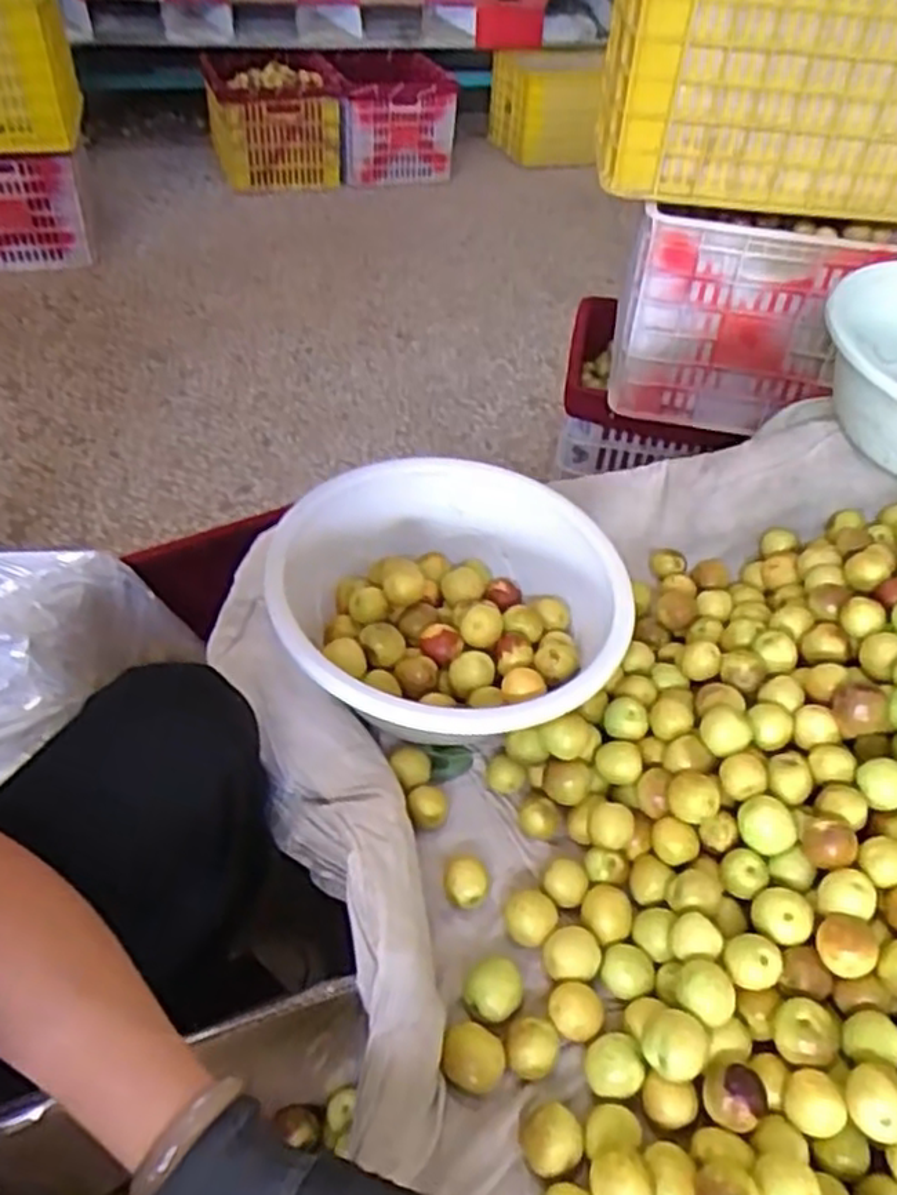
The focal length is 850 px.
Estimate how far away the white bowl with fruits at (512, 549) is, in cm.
70.0
